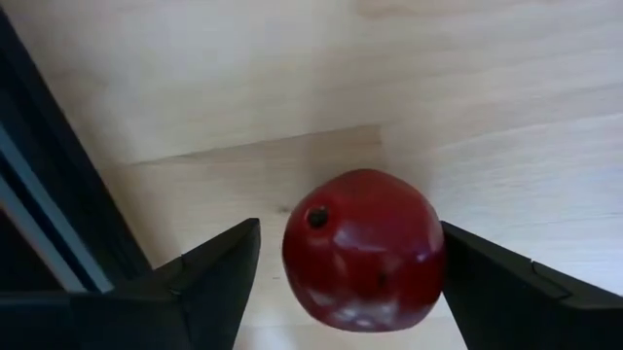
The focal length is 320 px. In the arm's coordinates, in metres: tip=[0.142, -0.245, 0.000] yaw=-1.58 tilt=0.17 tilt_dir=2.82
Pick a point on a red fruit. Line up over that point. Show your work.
Red fruit: pixel (364, 252)
Where the gripper would land: (343, 233)
Offset right in the picture ≈ 0.004 m
Offset up in the picture ≈ 0.015 m (measured parallel to the ground, though from here the point appears below the landing spot)
Picture right, in the arm's axes = (cos(yaw), sin(yaw)) = (cos(-1.58), sin(-1.58)) = (-0.009, -1.000)
Picture up, in the arm's axes = (-sin(yaw), cos(yaw)) = (1.000, -0.009)
Move = offset right × picture right + offset up × picture up = 0.004 × (-0.009, -1.000) + 0.015 × (1.000, -0.009) = (0.015, -0.004) m
New position = tip + move = (0.142, -0.245) + (0.015, -0.004) = (0.157, -0.249) m
Distance to move = √(0.015² + (-0.004)²) = 0.016 m
Already lined up (within 0.02 m)? 0.016 < 0.02, so yes
